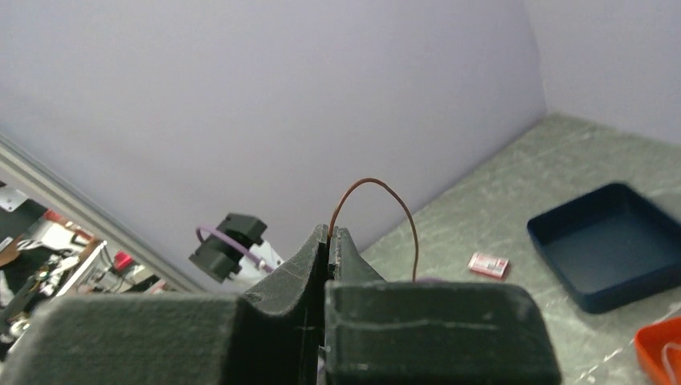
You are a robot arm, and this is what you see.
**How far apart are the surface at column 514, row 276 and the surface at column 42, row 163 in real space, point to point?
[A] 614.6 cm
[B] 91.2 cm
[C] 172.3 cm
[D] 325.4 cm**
[B]

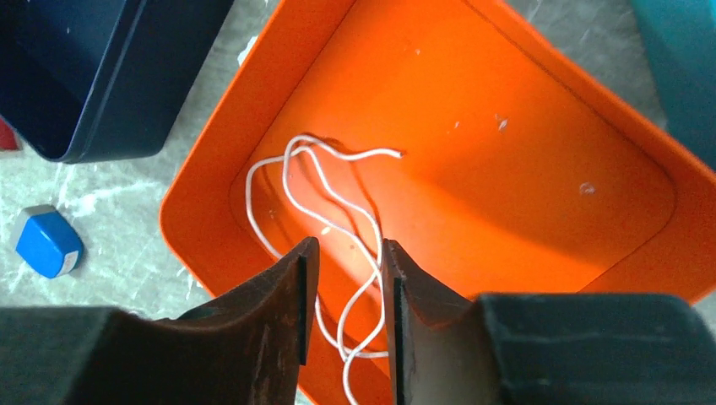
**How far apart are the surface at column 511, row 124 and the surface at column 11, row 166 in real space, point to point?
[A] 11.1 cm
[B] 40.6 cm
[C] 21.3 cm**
[B]

